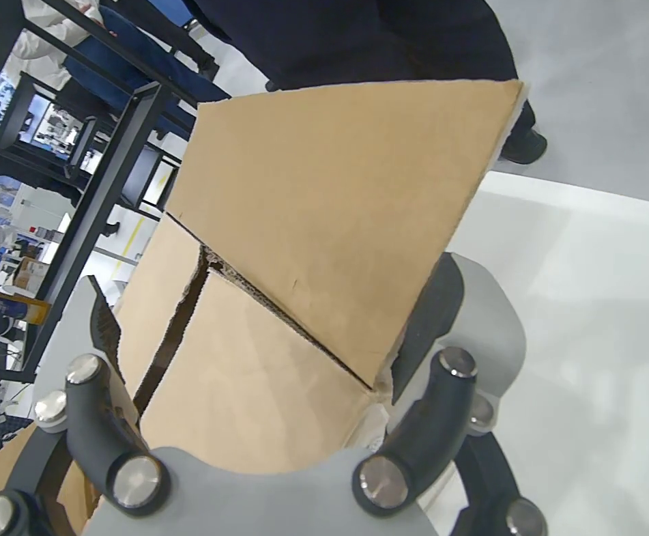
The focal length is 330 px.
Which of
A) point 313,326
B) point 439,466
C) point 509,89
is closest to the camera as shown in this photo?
point 439,466

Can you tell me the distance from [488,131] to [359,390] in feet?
0.32

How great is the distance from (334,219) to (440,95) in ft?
0.21

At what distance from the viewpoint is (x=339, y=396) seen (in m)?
0.12

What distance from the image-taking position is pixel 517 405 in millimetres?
237

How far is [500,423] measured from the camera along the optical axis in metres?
0.24

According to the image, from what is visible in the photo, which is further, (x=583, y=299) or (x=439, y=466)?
(x=583, y=299)

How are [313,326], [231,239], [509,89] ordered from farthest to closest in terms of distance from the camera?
[231,239]
[313,326]
[509,89]

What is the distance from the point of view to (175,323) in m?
0.25

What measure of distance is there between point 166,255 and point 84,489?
0.20 meters

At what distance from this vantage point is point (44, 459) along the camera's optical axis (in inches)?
2.53

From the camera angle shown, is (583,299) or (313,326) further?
(583,299)

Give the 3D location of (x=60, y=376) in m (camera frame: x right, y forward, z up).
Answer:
(-0.066, 0.075, -0.028)

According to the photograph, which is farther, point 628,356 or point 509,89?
point 628,356

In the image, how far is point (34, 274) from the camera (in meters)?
1.30

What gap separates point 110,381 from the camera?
7.5cm

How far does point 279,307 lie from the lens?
161mm

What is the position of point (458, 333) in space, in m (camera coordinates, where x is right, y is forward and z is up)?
(0.030, 0.081, -0.015)

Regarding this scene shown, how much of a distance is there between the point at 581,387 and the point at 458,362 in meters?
0.20

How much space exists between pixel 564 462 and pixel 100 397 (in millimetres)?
256

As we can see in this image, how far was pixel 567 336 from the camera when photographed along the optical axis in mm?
233

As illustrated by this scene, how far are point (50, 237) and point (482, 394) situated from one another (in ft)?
6.55

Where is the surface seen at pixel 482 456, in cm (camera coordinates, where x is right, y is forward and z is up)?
(3.4, 7.9, -4.2)
